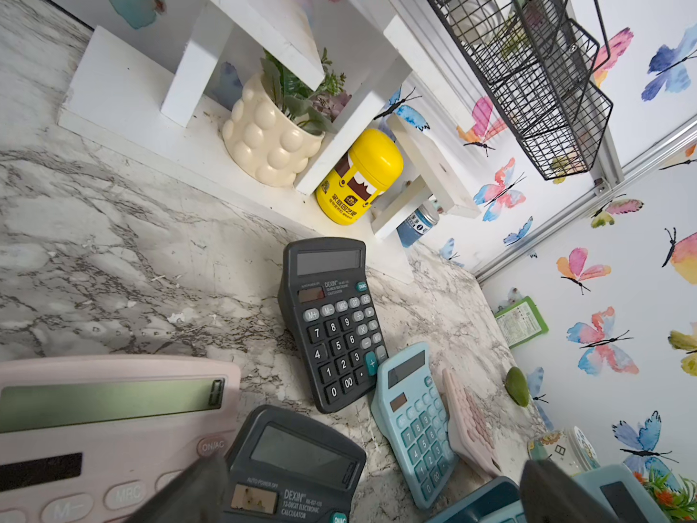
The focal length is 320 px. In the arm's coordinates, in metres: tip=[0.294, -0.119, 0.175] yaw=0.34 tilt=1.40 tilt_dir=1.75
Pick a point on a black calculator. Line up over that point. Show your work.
Black calculator: pixel (324, 293)
Where the gripper would land: below the picture
Gap right in the picture ≈ 0.035 m
Gap up in the picture ≈ 0.193 m
Picture right, in the arm's axes = (cos(yaw), sin(yaw)) = (cos(0.34), sin(0.34)) = (0.943, 0.333)
Picture up, in the arm's axes = (-sin(yaw), cos(yaw)) = (-0.333, 0.943)
Move = gap right × picture right + gap up × picture up = 0.035 × (0.943, 0.333) + 0.193 × (-0.333, 0.943) = (-0.031, 0.194) m
Goal = tip + move = (0.294, -0.119) + (-0.031, 0.194) = (0.263, 0.075) m
Length of the move = √((-0.031)² + 0.194²) = 0.196 m
Lined up already (within 0.02 m)? 0.196 ≥ 0.02, so no
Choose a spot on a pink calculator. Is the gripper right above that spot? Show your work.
Pink calculator: pixel (470, 436)
Where the gripper would land: below the picture
Gap right in the picture ≈ 0.268 m
Gap up in the picture ≈ 0.145 m
Picture right, in the arm's axes = (cos(yaw), sin(yaw)) = (cos(0.34), sin(0.34)) = (0.943, 0.333)
Picture up, in the arm's axes = (-sin(yaw), cos(yaw)) = (-0.333, 0.943)
Move = gap right × picture right + gap up × picture up = 0.268 × (0.943, 0.333) + 0.145 × (-0.333, 0.943) = (0.204, 0.226) m
Goal = tip + move = (0.294, -0.119) + (0.204, 0.226) = (0.498, 0.107) m
Length of the move = √(0.204² + 0.226²) = 0.304 m
Lined up (within 0.02 m)? 0.304 ≥ 0.02, so no
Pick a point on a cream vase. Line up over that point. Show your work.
Cream vase: pixel (270, 146)
Where the gripper would land: below the picture
Gap right in the picture ≈ -0.072 m
Gap up in the picture ≈ 0.325 m
Picture right, in the arm's axes = (cos(yaw), sin(yaw)) = (cos(0.34), sin(0.34)) = (0.943, 0.333)
Picture up, in the arm's axes = (-sin(yaw), cos(yaw)) = (-0.333, 0.943)
Move = gap right × picture right + gap up × picture up = -0.072 × (0.943, 0.333) + 0.325 × (-0.333, 0.943) = (-0.176, 0.282) m
Goal = tip + move = (0.294, -0.119) + (-0.176, 0.282) = (0.118, 0.163) m
Length of the move = √((-0.176)² + 0.282²) = 0.332 m
Lined up already (within 0.02 m)? 0.332 ≥ 0.02, so no
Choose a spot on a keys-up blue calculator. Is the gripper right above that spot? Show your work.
Keys-up blue calculator: pixel (407, 406)
Where the gripper would land: below the picture
Gap right in the picture ≈ 0.182 m
Gap up in the picture ≈ 0.156 m
Picture right, in the arm's axes = (cos(yaw), sin(yaw)) = (cos(0.34), sin(0.34)) = (0.943, 0.333)
Picture up, in the arm's axes = (-sin(yaw), cos(yaw)) = (-0.333, 0.943)
Move = gap right × picture right + gap up × picture up = 0.182 × (0.943, 0.333) + 0.156 × (-0.333, 0.943) = (0.120, 0.208) m
Goal = tip + move = (0.294, -0.119) + (0.120, 0.208) = (0.414, 0.089) m
Length of the move = √(0.120² + 0.208²) = 0.240 m
Lined up (within 0.02 m)? 0.240 ≥ 0.02, so no
